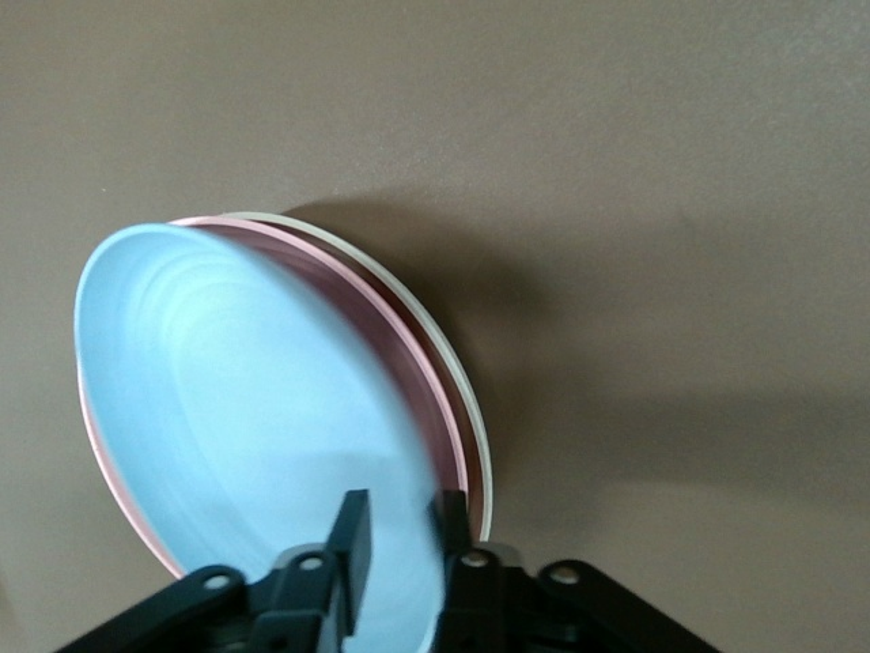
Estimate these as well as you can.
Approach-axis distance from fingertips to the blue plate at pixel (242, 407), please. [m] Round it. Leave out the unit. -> 0.05
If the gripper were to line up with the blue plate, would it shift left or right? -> left
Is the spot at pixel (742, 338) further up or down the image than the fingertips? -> up
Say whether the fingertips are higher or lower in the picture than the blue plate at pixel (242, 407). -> lower
